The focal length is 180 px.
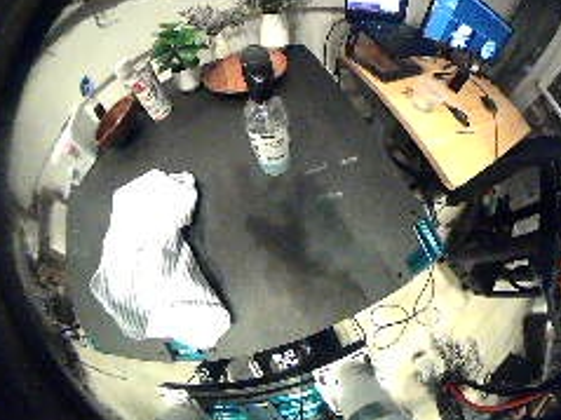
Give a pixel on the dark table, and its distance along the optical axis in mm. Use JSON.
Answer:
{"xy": [318, 245], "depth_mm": 305}

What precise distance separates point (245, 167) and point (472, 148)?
0.679 m

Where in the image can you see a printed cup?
[151, 95]

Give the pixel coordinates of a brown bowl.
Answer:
(116, 123)

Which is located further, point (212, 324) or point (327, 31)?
point (327, 31)

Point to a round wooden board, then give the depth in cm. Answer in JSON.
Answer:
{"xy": [233, 73], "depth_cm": 43.9}

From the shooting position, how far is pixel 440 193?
0.923m

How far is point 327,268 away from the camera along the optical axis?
291 mm

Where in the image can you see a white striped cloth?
[160,261]

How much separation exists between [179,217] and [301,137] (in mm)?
296

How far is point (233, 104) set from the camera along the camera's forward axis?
44.2cm

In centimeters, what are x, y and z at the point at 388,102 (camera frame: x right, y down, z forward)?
(31.8, -33.4, 41.1)

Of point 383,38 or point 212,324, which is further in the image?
point 383,38

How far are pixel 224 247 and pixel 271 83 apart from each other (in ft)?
0.899

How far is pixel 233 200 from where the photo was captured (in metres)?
0.352

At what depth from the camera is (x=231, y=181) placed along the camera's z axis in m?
0.366

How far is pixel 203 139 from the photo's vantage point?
41.4cm

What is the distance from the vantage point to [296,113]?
404 millimetres

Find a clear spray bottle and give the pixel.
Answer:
(266, 125)

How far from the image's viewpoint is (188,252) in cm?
31.0

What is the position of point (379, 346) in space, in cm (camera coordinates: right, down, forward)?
(55.5, 90.1, 85.3)

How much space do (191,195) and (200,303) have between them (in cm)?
19.2

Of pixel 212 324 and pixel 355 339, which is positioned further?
pixel 355 339
